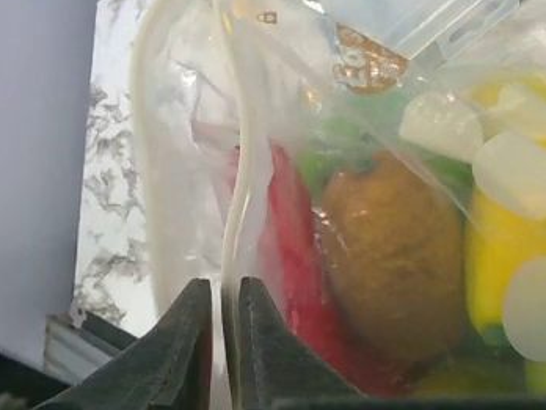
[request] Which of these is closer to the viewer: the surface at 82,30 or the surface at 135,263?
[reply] the surface at 135,263
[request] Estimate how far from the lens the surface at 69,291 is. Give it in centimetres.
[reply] about 73.1cm
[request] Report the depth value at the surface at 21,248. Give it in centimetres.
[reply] about 68.5cm
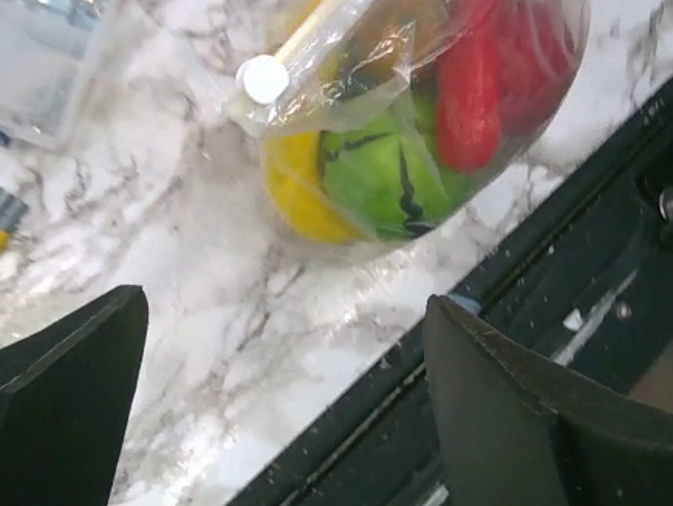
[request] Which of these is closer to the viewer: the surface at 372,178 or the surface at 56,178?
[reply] the surface at 372,178
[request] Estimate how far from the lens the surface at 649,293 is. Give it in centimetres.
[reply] about 47.7cm
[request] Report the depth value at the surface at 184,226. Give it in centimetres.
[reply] about 37.0cm
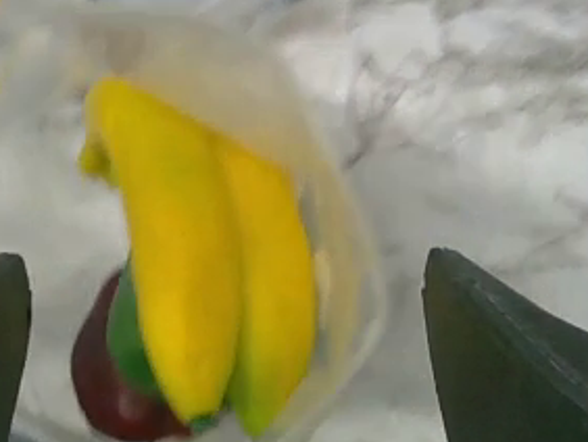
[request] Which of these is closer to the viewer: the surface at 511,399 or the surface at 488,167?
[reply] the surface at 511,399
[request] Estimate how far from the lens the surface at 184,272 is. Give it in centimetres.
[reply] about 27.0cm
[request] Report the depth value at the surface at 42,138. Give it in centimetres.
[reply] about 47.8cm
